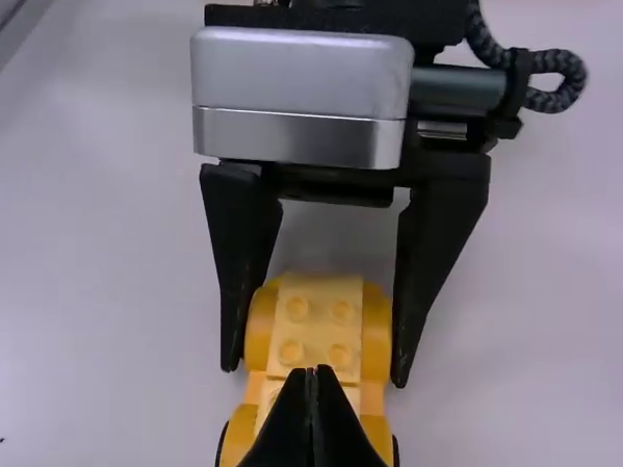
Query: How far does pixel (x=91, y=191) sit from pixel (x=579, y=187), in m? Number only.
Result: 0.275
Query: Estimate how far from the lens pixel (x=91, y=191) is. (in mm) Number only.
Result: 234
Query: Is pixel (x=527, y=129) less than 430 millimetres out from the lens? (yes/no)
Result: Yes
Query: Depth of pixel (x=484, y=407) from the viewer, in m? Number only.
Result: 0.163
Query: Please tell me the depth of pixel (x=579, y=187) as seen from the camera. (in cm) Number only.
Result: 22.4
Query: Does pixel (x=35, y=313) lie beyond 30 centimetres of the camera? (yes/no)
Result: No
